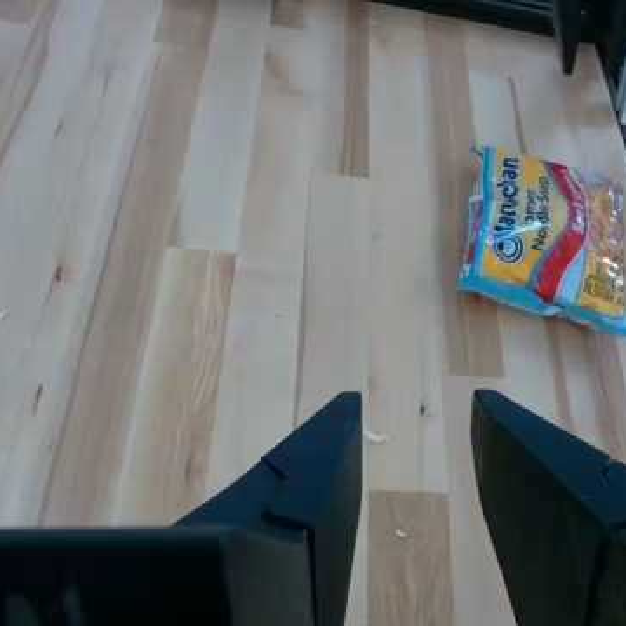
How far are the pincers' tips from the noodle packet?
It's 0.301 metres.
